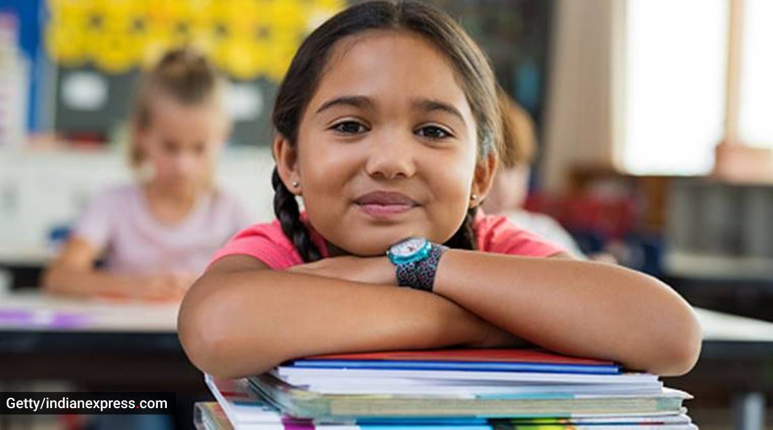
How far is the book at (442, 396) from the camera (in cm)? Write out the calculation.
Opposite edges: (263, 396), (681, 407)
Physical size: about 24.3 cm
Size in the image = sqrt((681 - 263)^2 + (407 - 396)^2) = 418 px
Focal length: about 1890 px
Distance = focal length * physical size / size in the image = 1890 * 24.3 / 418 = 109.9 cm
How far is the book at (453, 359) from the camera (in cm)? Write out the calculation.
Opposite edges: (283, 363), (623, 372)
Physical size: about 20.1 cm
Size in the image = sqrt((623 - 283)^2 + (372 - 363)^2) = 340 px
Distance = focal length * physical size / size in the image = 1890 * 20.1 / 340 = 111.7 cm
